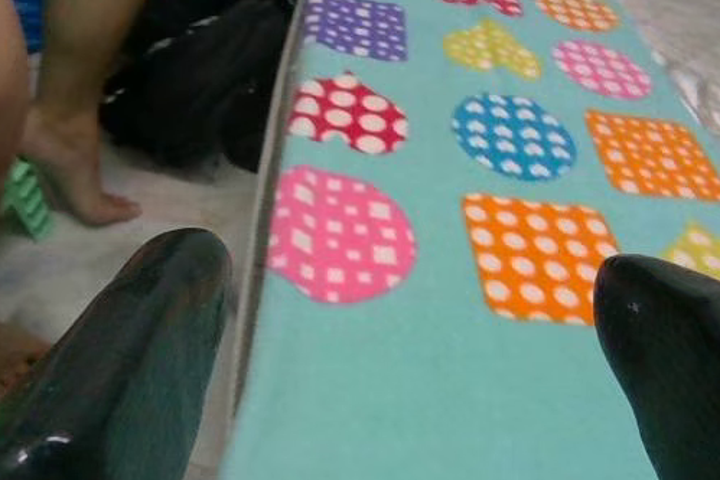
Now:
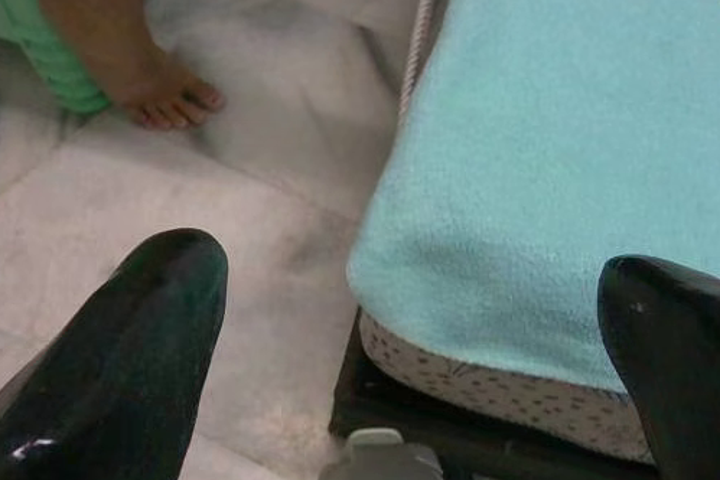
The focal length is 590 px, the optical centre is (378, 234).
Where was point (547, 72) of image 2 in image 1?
[339, 410]
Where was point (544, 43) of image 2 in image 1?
[335, 380]
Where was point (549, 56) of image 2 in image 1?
[339, 393]
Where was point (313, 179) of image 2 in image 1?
hidden
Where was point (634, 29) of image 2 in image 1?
[409, 347]
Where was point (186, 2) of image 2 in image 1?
[27, 261]
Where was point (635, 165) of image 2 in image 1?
out of view
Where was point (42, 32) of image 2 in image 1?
out of view
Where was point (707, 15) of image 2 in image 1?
[467, 319]
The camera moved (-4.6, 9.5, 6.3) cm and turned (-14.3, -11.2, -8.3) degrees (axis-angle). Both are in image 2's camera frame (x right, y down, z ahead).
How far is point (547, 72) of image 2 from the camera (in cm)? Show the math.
In image 1: (339, 410)
Lens distortion: small
With the camera's turn undone = (339, 410) rotated by (14.3, 11.2, 8.3) degrees = (441, 259)
Disparity in y = 259 − 72 = 187 px
Pixels from centre = 259 − 234 = 25 px
Depth = (focal length × move down − pixels from centre × move ahead) / disparity = (590 × 9.5 − 25 × 6.3) / 187 = (5605 − 157.5) / 187 = 5447.5 / 187 = 29.1 cm
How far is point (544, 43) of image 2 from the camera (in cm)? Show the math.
In image 1: (335, 380)
Lens distortion: small
With the camera's turn undone = (335, 380) rotated by (14.3, 11.2, 8.3) degrees = (441, 231)
Disparity in y = 231 − 43 = 188 px
Pixels from centre = 231 − 234 = -3 px
Depth = (focal length × move down − pixels from centre × move ahead) / disparity = (590 × 9.5 − (-3) × 6.3) / 188 = (5605 − (-18.9)) / 188 = 5623.9 / 188 = 29.9 cm
